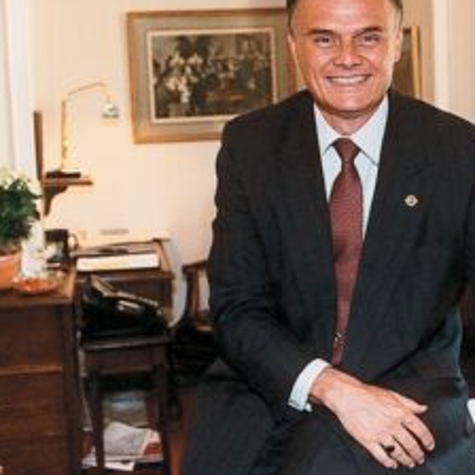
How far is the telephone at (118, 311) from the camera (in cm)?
358.8
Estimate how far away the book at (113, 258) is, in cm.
457.0
